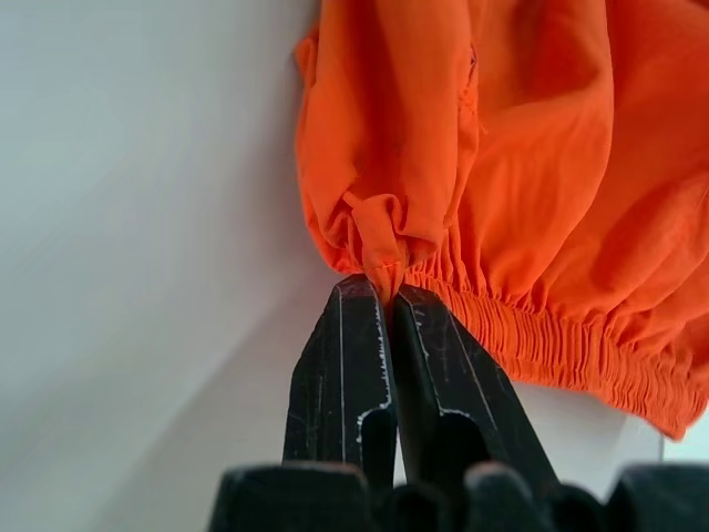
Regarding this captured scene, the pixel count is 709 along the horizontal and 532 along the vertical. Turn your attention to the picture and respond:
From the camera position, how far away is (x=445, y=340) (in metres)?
0.07

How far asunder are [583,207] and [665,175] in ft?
0.15

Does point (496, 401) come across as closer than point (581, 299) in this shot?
Yes

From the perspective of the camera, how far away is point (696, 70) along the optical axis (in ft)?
0.48

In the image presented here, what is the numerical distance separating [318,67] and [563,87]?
0.08 meters

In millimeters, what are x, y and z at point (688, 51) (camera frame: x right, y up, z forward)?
(114, 72, 145)

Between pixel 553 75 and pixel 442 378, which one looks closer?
pixel 442 378

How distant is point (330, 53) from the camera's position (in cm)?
10.5

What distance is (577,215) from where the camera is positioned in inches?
4.99

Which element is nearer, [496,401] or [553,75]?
[496,401]

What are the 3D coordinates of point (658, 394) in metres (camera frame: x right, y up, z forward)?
(0.113, -0.047, 0.157)

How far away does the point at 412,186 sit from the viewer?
0.10 meters

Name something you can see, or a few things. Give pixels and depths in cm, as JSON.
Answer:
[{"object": "gathered elastic waistband", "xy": [554, 338], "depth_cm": 13.6}]

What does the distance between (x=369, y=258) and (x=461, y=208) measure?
0.04 metres

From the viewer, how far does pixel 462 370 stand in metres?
0.06

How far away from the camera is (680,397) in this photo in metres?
0.16

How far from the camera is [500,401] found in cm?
6.1
